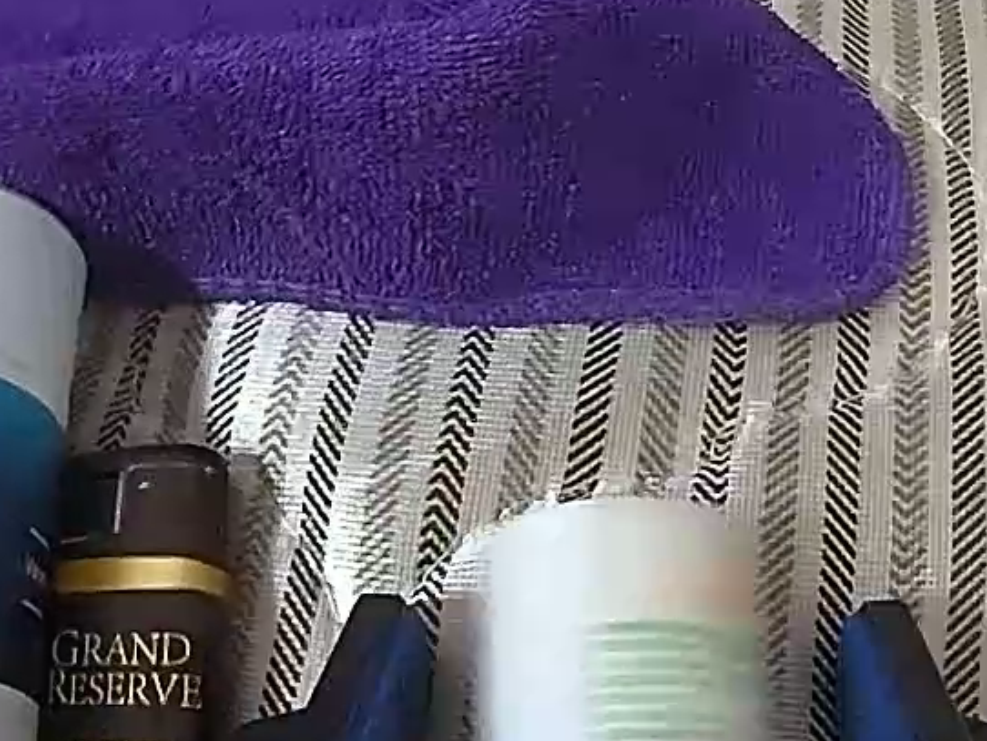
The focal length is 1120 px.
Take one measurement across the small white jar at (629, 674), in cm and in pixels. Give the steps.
True size ≈ 3.1 cm
Opposite edges: (473, 693), (766, 659)
Size in pixels = √((766 − 473)² + (693 − 659)²) = 295 px
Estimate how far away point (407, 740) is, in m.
0.11
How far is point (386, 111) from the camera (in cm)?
12.2
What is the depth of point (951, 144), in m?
0.16
